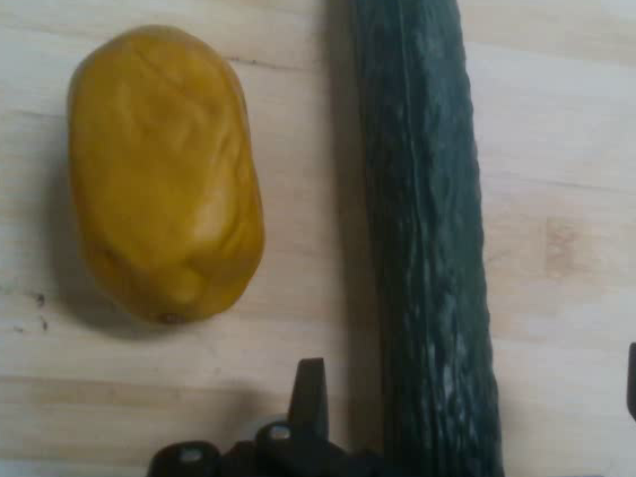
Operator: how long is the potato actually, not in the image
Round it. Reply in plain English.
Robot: Looks like 8 cm.
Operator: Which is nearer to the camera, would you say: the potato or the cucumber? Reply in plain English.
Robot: I'd say the potato.
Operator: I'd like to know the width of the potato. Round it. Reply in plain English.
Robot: I'd put it at 5 cm.
